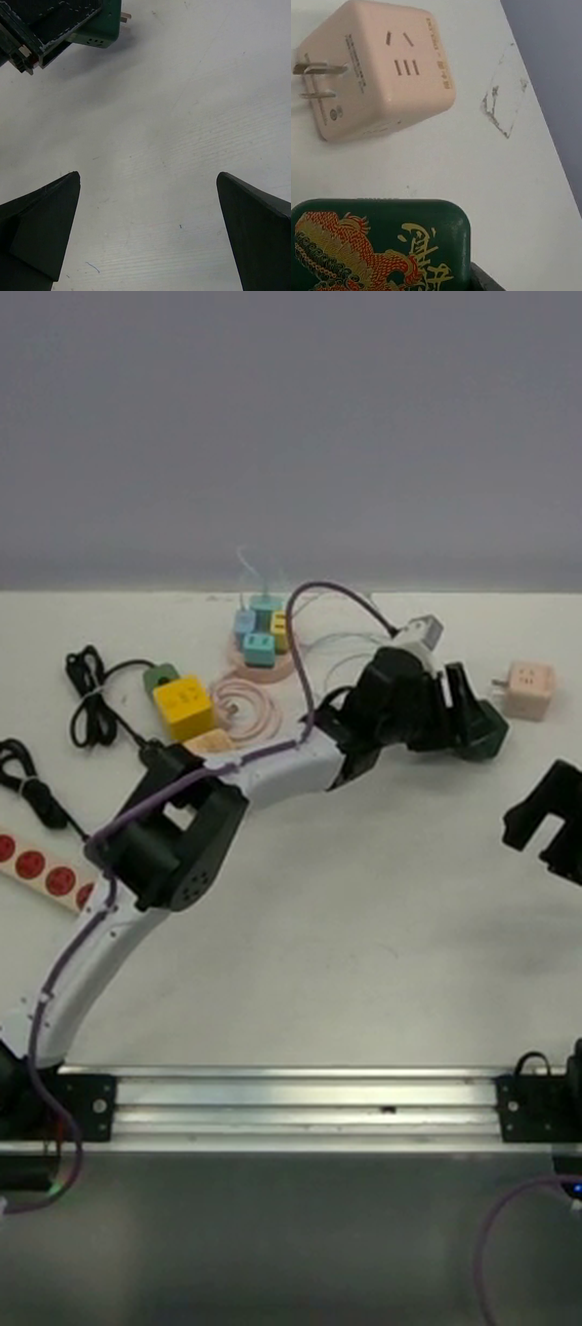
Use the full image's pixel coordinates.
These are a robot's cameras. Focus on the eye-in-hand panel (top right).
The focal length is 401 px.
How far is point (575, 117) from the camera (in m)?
0.447
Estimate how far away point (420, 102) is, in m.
0.194
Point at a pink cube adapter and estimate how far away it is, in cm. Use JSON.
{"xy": [377, 65], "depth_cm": 17.8}
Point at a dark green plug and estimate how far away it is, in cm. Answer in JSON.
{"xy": [376, 290], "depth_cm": 11.1}
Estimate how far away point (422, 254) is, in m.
0.113
